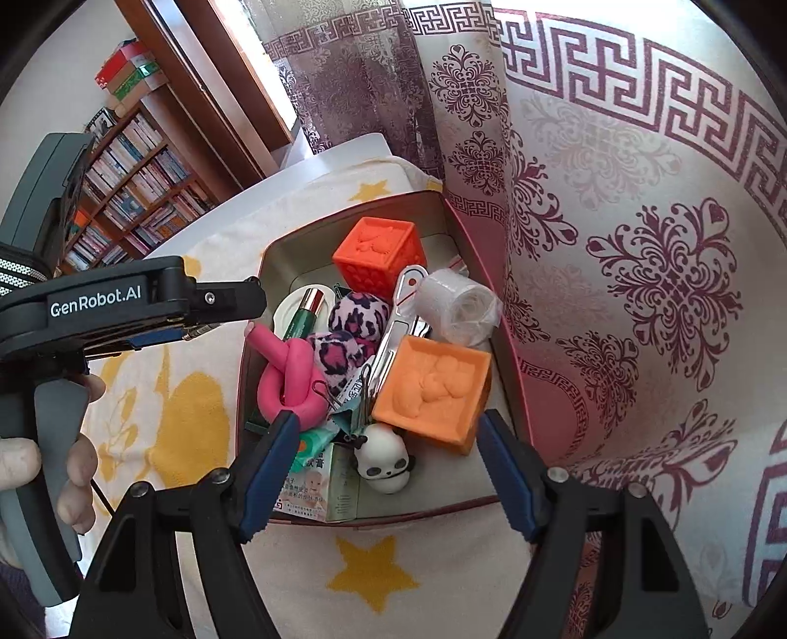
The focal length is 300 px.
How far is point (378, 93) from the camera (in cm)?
40.1
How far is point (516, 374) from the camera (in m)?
0.147
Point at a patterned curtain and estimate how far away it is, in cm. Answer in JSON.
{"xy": [639, 245], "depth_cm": 13.6}
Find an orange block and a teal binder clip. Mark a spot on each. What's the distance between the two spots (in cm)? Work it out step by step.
Orange block: pixel (436, 388), depth ≈ 15.8 cm
Teal binder clip: pixel (352, 418), depth ≈ 17.3 cm
Gap in the image plane ≈ 5.1 cm
Depth gap = 17.3 - 15.8 = 1.5 cm
Total distance = √(gap in the image plane² + depth gap²) = √(5.1² + 1.5²) = 5.3 cm
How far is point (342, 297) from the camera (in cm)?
24.9
